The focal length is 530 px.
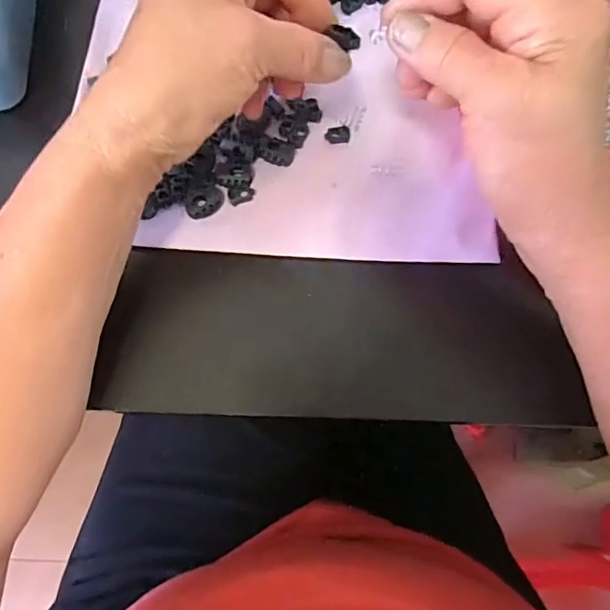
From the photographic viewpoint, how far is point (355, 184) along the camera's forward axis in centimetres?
32.2

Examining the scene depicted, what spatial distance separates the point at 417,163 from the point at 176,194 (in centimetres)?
14.5

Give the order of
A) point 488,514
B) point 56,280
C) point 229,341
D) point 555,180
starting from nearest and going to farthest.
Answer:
point 555,180
point 56,280
point 229,341
point 488,514

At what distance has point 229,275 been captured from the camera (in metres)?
0.320

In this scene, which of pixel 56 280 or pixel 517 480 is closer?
pixel 56 280

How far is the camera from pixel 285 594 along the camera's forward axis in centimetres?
27.4

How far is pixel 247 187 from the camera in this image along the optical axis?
0.320 metres

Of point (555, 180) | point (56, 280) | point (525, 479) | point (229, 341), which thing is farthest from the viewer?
point (525, 479)

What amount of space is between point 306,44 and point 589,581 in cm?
108.8

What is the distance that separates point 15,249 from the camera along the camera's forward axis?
0.719 ft

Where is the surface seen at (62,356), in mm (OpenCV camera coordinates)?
(-112, 24, 244)

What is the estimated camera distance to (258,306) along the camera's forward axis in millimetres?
327

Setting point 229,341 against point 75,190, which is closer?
point 75,190

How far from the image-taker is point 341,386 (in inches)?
13.16

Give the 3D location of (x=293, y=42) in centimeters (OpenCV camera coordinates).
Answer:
(-0.5, -11.5, 23.2)

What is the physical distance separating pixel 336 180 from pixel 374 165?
25mm

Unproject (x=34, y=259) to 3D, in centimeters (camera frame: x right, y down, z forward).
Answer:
(-11.4, -1.9, 22.2)

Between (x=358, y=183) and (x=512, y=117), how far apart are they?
13.2cm

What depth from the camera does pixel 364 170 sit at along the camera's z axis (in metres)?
0.324

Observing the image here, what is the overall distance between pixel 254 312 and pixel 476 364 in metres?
0.140

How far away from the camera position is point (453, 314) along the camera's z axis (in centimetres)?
32.9

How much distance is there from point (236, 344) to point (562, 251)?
0.616ft

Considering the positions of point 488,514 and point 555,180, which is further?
point 488,514
